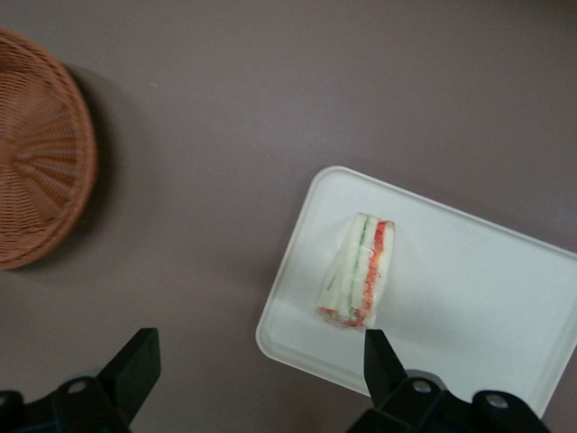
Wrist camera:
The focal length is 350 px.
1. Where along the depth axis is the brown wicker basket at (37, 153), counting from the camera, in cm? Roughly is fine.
The camera is 45 centimetres from the brown wicker basket at (37, 153).
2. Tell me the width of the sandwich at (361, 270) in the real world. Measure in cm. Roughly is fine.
Something like 7 centimetres.
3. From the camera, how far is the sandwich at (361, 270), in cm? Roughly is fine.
Roughly 39 centimetres from the viewpoint.
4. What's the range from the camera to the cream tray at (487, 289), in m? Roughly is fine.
Roughly 0.44 metres from the viewpoint.
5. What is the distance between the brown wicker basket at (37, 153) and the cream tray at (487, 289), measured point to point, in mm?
Around 606 millimetres.
